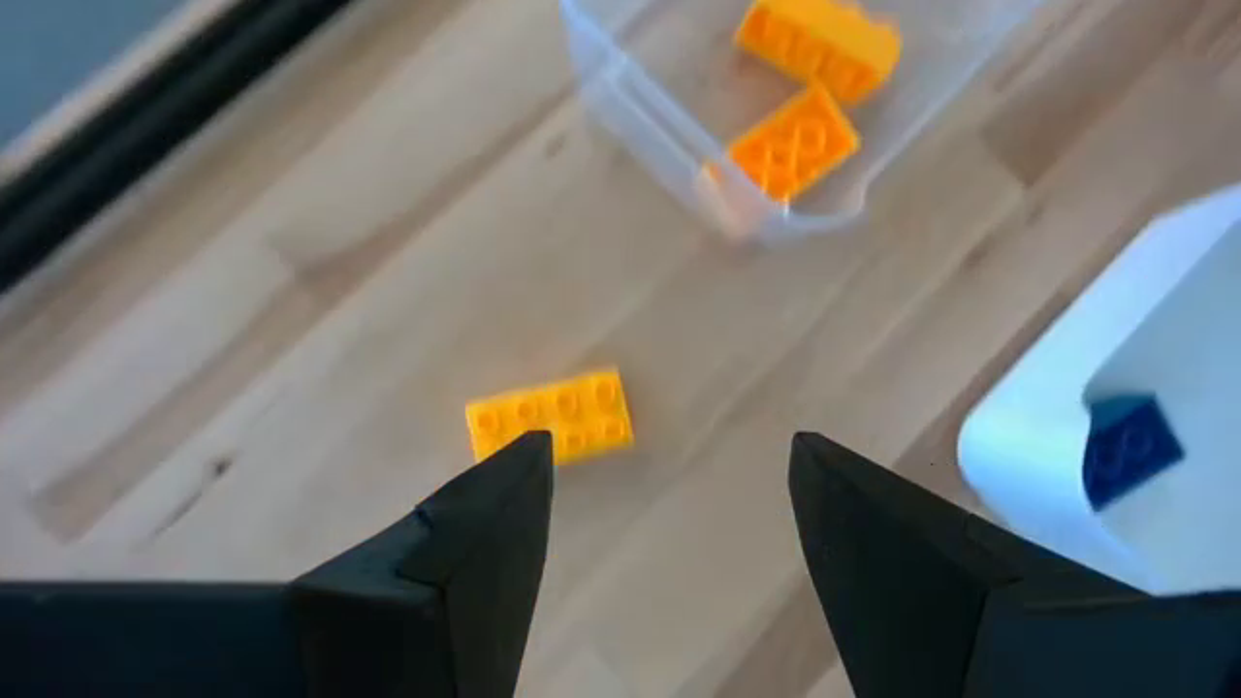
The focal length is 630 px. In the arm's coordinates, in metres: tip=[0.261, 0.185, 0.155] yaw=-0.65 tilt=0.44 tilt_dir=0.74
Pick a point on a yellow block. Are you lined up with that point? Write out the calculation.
Yellow block: at (574, 408)
Going straight down, the gripper lands at: (621, 433)
Gap right in the image ≈ -0.019 m
Gap up in the image ≈ 0.010 m
Image right, in the arm's axes = (cos(yaw), sin(yaw)) = (cos(-0.65), sin(-0.65)) = (0.796, -0.605)
Image up, in the arm's axes = (-sin(yaw), cos(yaw)) = (0.605, 0.796)
Move = gap right × image right + gap up × image up = -0.019 × (0.796, -0.605) + 0.010 × (0.605, 0.796) = (-0.009, 0.019) m
Goal = tip + move = (0.261, 0.185) + (-0.009, 0.019) = (0.252, 0.204) m
Length of the move = √((-0.009)² + 0.019²) = 0.021 m
Lined up (within 0.02 m)? 0.021 ≥ 0.02, so no
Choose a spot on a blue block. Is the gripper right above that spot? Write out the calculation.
Blue block: at (1135, 448)
Going straight down, the gripper lands at: (621, 433)
Gap right in the image ≈ 0.227 m
Gap up in the image ≈ -0.010 m
Image right, in the arm's axes = (cos(yaw), sin(yaw)) = (cos(-0.65), sin(-0.65)) = (0.796, -0.605)
Image up, in the arm's axes = (-sin(yaw), cos(yaw)) = (0.605, 0.796)
Move = gap right × image right + gap up × image up = 0.227 × (0.796, -0.605) + (-0.010) × (0.605, 0.796) = (0.175, -0.145) m
Goal = tip + move = (0.261, 0.185) + (0.175, -0.145) = (0.436, 0.040) m
Length of the move = √(0.175² + (-0.145)²) = 0.227 m
Lined up (within 0.02 m)? 0.227 ≥ 0.02, so no
